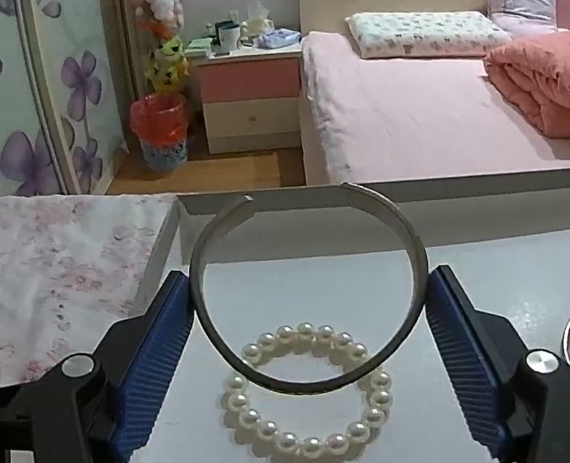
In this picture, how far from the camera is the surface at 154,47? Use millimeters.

1890 mm

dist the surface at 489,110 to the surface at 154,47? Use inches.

59.3 in

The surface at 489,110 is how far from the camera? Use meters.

1.157 m

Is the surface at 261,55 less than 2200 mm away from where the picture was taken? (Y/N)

Y

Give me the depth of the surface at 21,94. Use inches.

46.3 in

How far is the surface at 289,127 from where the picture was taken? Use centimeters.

190.3 cm

